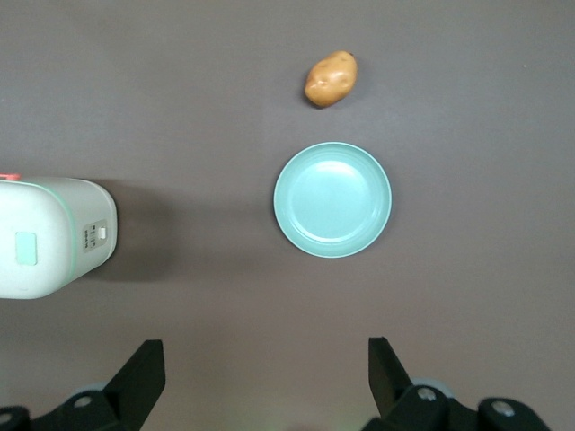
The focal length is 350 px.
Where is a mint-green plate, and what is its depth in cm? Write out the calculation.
Location: (332, 199)
Edges: (273, 200), (392, 200)
Size in pixels = 392 - 273 = 119 px
Physical size ≈ 20.1 cm
Distance = focal length · physical size / size in pixels = 350 · 20.1 / 119 = 59.1 cm
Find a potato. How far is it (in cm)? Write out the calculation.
Location: (331, 79)
Edges: (305, 96), (356, 62)
Size in pixels = √((356 - 305)² + (96 - 62)²) = 61 px
Physical size ≈ 9.3 cm
Distance = focal length · physical size / size in pixels = 350 · 9.3 / 61 = 53.4 cm
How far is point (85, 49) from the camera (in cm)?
58.3
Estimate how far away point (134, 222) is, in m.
0.63
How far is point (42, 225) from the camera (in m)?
0.45
